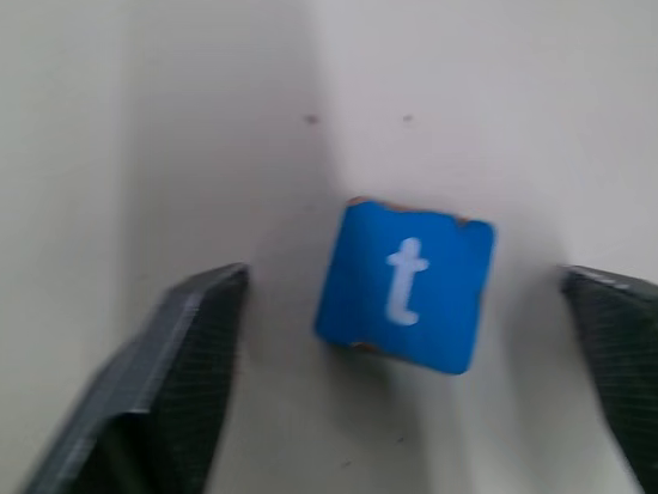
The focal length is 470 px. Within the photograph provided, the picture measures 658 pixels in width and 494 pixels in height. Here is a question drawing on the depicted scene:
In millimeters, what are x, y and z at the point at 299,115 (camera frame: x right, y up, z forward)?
(-7, 32, 116)

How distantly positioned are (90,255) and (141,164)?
2.5cm

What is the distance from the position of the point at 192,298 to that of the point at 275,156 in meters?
0.050

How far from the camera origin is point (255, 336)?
100 millimetres

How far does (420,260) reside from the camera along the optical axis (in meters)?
0.092

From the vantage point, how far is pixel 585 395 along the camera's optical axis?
0.314ft

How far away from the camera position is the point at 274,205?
0.109m

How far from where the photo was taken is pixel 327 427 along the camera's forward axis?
0.095m

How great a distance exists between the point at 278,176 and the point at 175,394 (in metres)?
0.060

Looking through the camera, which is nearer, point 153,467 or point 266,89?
point 153,467

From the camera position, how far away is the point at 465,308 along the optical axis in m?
0.090

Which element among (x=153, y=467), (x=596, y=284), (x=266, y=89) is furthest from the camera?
(x=266, y=89)

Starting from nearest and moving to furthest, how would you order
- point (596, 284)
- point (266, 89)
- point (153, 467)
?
point (153, 467) → point (596, 284) → point (266, 89)

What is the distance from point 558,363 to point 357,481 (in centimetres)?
4.8

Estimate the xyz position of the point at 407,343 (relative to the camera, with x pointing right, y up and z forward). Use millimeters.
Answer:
(15, -18, 89)

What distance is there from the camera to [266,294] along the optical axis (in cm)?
10.3

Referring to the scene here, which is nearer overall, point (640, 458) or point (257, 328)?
point (640, 458)

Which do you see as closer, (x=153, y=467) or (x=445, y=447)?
(x=153, y=467)

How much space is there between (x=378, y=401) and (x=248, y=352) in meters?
0.029

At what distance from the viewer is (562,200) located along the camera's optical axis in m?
0.108

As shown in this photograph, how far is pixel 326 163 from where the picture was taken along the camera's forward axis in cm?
11.2

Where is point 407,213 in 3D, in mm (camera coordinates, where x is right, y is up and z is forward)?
(16, 7, 94)

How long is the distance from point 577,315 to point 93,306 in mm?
99
